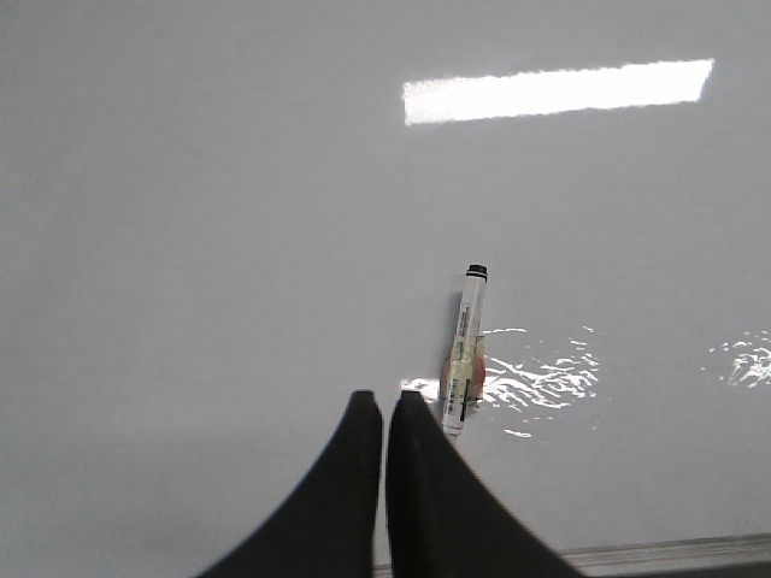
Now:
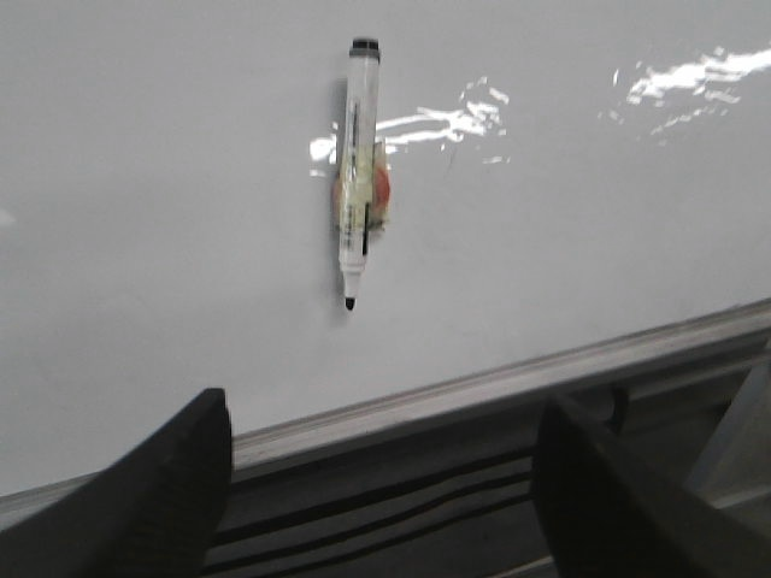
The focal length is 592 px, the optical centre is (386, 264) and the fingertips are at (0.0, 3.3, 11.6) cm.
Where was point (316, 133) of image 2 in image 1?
[435, 327]
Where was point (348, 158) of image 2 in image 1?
[457, 344]
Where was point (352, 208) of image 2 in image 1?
[456, 381]
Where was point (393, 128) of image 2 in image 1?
[496, 336]
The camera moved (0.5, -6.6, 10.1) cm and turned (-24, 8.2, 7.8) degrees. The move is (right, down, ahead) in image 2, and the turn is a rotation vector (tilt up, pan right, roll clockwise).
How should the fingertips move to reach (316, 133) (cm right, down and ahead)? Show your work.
Same point in image 1: (435, 327)
Lens distortion: small
Corrected for the turn = (435, 327) rotated by (24, -8.2, -7.8) degrees = (340, 71)
Parallax in y = 71 - 133 = -62 px
Pixels from centre = 71 - 264 = -193 px
Depth = (focal length * move down - pixels from centre * move ahead) / parallax = (592 * (-6.6) - (-193) * 10.1) / (-62) = (-3907.2 - (-1949.3)) / (-62) = -1957.9 / (-62) = 31.6 cm
Right of the camera = (x - centre x) * depth / focal length = (316 - 386) * 31.6 / 592 = -3.7 cm
Down from the camera = (y - centre y) * depth / focal length = (133 - 264) * 31.6 / 592 = -7.0 cm
Offset = (right, down, depth) - fingertips = (-3.7, -7.0, 31.6) - (0.0, 3.3, 11.6) = (-3.7, -10.3, 20.0) cm
Would closing now pinch that exact spot? no
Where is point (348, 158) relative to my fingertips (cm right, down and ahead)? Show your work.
Same point in image 1: (457, 344)
Lens distortion: small
Corrected for the turn = (457, 344) rotated by (24, -8.2, -7.8) degrees = (365, 87)
Parallax in y = 87 - 158 = -71 px
Pixels from centre = 87 - 264 = -177 px
Depth = (focal length * move down - pixels from centre * move ahead) / parallax = (592 * (-6.6) - (-177) * 10.1) / (-71) = (-3907.2 - (-1787.7)) / (-71) = -2119.5 / (-71) = 29.9 cm
Right of the camera = (x - centre x) * depth / focal length = (348 - 386) * 29.9 / 592 = -1.9 cm
Down from the camera = (y - centre y) * depth / focal length = (158 - 264) * 29.9 / 592 = -5.4 cm
Offset = (right, down, depth) - fingertips = (-1.9, -5.4, 29.9) - (0.0, 3.3, 11.6) = (-1.9, -8.7, 18.3) cm
Would closing now pinch that exact spot? no
